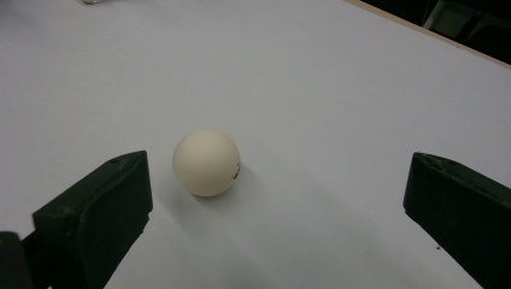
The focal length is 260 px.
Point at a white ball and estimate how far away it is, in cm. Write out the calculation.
Position in the image: (206, 163)
Edges: (172, 163), (240, 163)
Apparent span = 240 - 172 = 68 px
True span ≈ 3.8 cm
Depth = focal length * true span / apparent span = 260 * 3.8 / 68 = 14.5 cm
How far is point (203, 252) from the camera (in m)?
0.142
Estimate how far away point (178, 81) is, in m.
0.234
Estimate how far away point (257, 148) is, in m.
0.195
